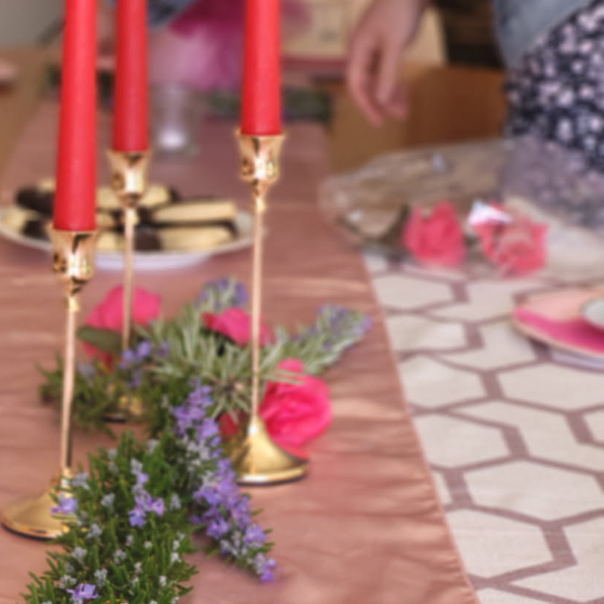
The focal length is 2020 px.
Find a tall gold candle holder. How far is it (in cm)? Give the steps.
Location: (255, 435)
Opposite edges: (259, 135), (259, 485)
Size in the image = 485 - 135 = 350 px
True size ≈ 22.0 cm
Distance = focal length × true size / size in the image = 2020 × 22.0 / 350 = 127.0 cm
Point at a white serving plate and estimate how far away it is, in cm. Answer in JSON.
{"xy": [147, 255], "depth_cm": 163.7}
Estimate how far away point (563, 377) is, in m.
1.46
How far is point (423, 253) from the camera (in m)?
1.69
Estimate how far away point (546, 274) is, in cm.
167.0
